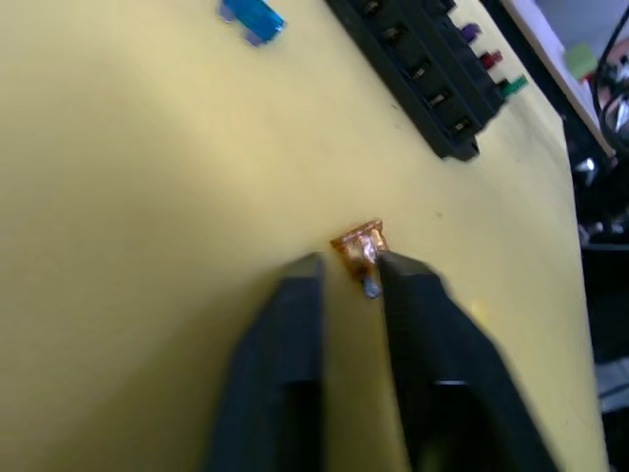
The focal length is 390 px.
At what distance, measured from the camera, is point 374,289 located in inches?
4.21

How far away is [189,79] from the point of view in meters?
0.107

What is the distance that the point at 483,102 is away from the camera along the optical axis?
0.572 ft

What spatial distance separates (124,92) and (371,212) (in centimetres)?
8.0

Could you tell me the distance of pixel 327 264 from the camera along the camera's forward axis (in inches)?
4.19

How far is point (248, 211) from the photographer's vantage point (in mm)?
98

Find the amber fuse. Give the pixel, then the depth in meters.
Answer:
[361,246], 0.113 meters

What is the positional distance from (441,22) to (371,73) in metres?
0.038

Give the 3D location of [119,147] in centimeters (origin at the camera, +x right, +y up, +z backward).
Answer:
(-4.3, 2.0, -8.5)

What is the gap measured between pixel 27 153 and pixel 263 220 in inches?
2.03

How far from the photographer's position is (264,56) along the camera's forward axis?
0.134 meters

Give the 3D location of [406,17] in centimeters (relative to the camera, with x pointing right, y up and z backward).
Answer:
(4.2, 9.9, -17.3)

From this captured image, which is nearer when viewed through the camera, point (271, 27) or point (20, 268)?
point (20, 268)

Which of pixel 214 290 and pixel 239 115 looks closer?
pixel 214 290

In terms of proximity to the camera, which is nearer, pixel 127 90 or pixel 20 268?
pixel 20 268

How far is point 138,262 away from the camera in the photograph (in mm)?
76

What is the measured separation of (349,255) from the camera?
11.0 cm

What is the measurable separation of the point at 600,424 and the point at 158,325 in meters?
0.187
